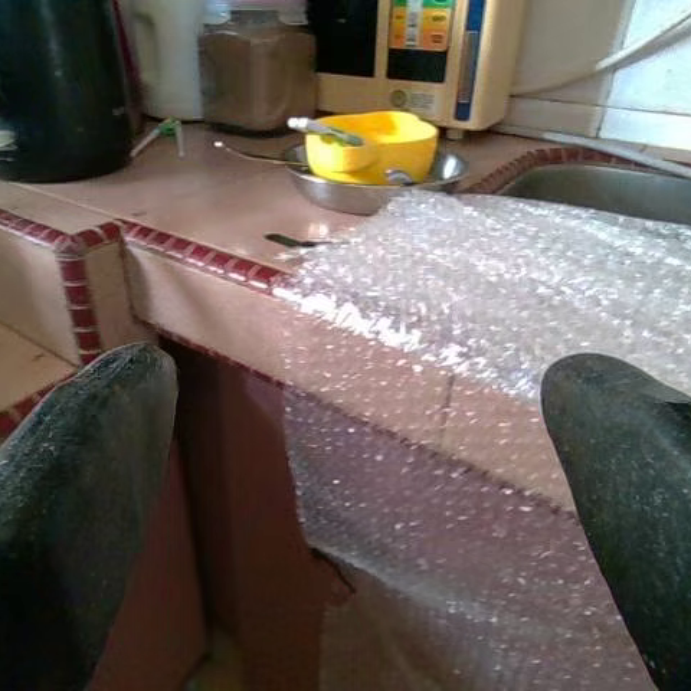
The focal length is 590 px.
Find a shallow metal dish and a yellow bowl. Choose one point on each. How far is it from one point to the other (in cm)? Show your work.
Shallow metal dish: at (360, 200), depth ≈ 44.1 cm
Yellow bowl: at (412, 143), depth ≈ 44.4 cm
Offset across the image ≈ 6.0 cm
Depth offset = 44.4 − 44.1 = 0.3 cm
Straight-line distance = √(offset across the image² + depth offset²) = √(6.0² + 0.3²) = 6.0 cm
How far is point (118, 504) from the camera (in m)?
0.074
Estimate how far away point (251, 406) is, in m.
0.504
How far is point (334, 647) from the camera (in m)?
0.601
